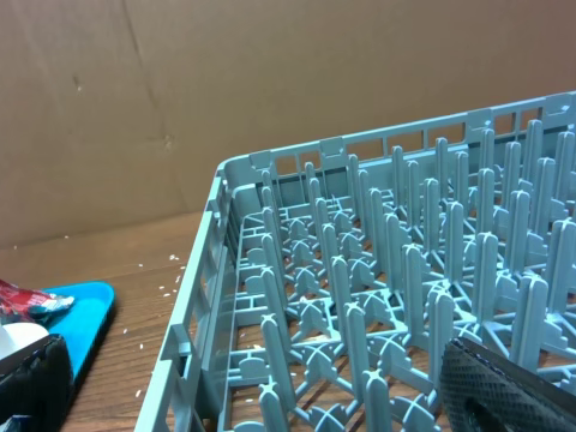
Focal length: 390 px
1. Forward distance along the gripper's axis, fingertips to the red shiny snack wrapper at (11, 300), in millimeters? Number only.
284
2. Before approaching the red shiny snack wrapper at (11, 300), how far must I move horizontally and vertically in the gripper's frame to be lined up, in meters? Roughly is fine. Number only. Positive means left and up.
[0.28, -0.20]
